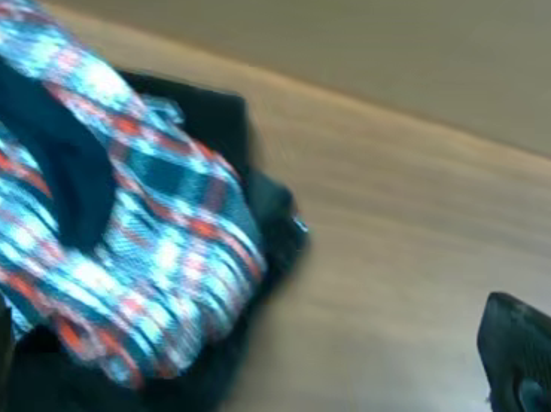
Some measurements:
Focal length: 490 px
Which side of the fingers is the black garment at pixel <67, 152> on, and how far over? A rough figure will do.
Around 8 centimetres to the left.
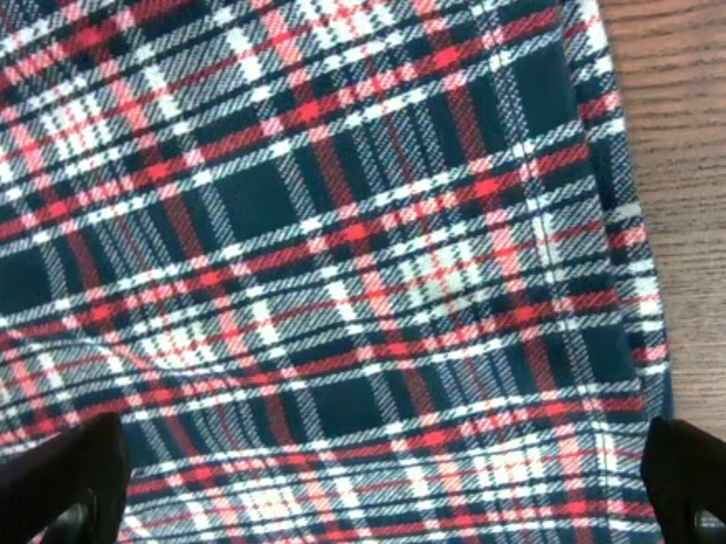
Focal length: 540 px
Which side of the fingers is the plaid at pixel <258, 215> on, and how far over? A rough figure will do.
Around 4 centimetres to the left.
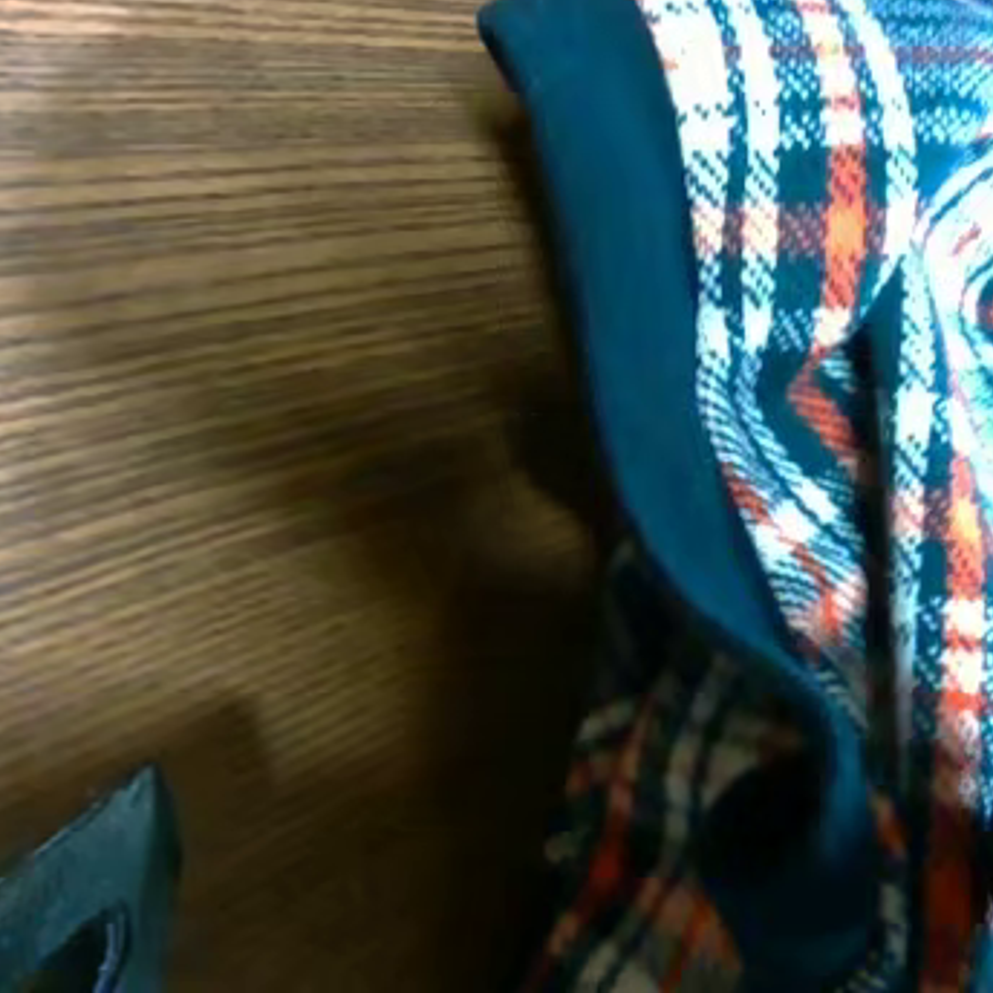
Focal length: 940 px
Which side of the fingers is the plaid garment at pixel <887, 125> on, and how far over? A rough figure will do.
Around 3 centimetres to the right.
